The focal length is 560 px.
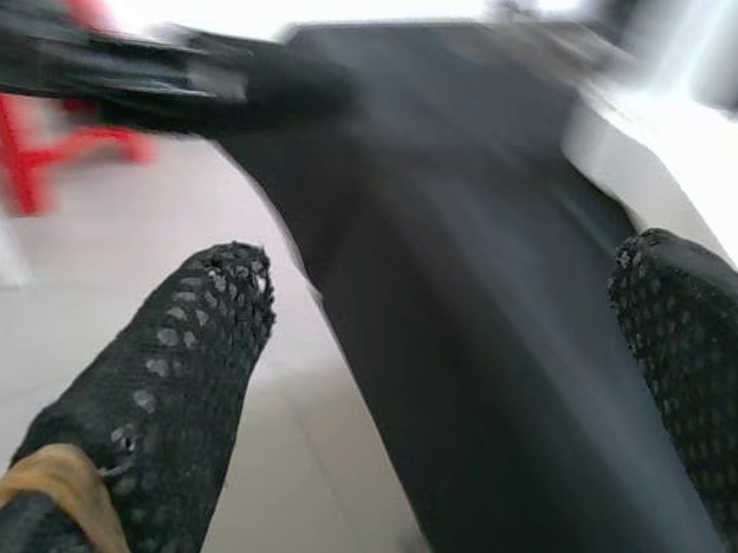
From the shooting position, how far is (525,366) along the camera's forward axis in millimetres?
227

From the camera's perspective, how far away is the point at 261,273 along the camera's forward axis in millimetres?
97

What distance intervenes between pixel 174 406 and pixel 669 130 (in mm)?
314

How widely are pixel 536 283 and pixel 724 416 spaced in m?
0.188

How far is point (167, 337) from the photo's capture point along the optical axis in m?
0.068

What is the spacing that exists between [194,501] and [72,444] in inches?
0.66

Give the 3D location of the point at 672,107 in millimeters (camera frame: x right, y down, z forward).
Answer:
(172, -96, 307)

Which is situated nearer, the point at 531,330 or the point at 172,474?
the point at 172,474

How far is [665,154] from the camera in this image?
280 mm

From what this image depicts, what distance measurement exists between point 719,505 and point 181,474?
0.066m

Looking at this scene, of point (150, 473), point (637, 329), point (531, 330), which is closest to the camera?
point (150, 473)

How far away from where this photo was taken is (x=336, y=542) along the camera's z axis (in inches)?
31.29

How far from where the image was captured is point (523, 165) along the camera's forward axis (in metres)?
0.324

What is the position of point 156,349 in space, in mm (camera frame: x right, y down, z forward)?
(-25, 8, 67)

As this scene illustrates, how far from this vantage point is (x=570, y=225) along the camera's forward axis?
28.7cm

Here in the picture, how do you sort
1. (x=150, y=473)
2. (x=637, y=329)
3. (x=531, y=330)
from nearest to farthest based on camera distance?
(x=150, y=473) → (x=637, y=329) → (x=531, y=330)

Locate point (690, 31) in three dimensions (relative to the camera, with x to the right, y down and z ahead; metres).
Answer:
(0.167, -0.127, 0.278)

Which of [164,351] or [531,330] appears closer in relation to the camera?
[164,351]

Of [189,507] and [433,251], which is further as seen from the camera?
[433,251]

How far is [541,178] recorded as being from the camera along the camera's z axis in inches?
12.48

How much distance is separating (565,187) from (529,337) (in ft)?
0.390

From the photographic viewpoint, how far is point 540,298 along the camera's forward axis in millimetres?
246
